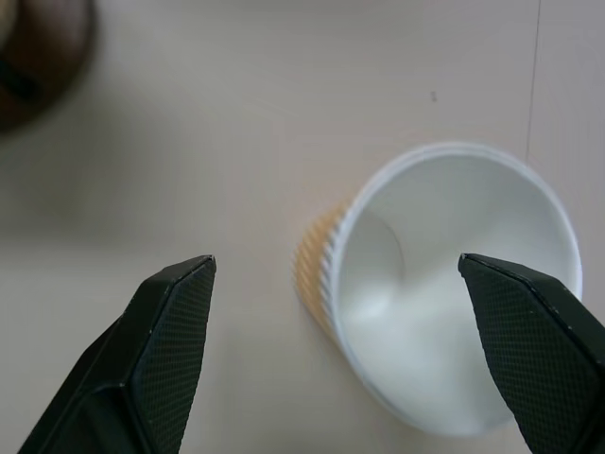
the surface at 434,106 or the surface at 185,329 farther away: surface at 434,106
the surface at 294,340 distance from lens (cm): 16.7
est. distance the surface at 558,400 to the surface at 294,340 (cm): 11.5
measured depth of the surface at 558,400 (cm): 6.5
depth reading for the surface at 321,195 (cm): 17.8
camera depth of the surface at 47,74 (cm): 14.6
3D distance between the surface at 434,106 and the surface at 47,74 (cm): 17.9
